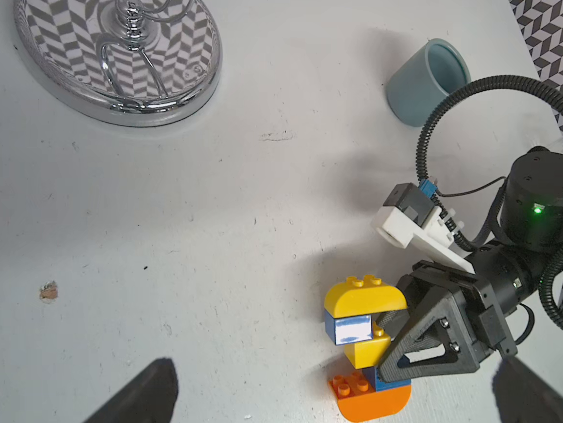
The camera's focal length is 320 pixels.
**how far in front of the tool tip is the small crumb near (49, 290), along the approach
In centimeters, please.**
Roughly 9.8 centimetres

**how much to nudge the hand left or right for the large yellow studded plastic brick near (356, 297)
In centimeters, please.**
Right by 3.4 centimetres

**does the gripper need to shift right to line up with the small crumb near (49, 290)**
No

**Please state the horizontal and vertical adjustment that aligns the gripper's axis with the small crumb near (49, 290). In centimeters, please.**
Left by 17.6 centimetres, down by 7.2 centimetres

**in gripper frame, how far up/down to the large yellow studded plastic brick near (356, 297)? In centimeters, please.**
Down by 11.1 centimetres

